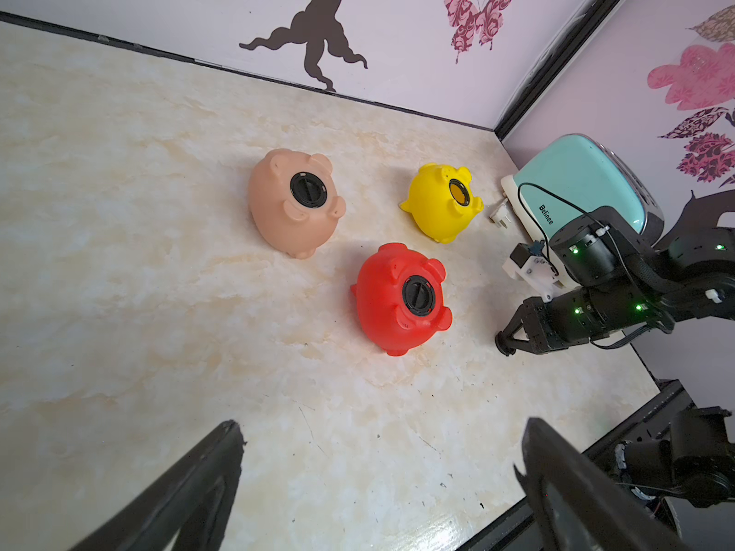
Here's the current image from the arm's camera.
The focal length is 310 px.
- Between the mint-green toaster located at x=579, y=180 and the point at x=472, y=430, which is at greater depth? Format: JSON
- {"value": "mint-green toaster located at x=579, y=180"}
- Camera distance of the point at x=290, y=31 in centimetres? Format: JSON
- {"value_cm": 55.4}
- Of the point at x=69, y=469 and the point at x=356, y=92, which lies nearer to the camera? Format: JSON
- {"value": "point at x=69, y=469"}
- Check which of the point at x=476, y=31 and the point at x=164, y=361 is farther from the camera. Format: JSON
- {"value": "point at x=476, y=31"}
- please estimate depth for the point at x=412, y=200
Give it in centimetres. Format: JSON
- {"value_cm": 50.6}
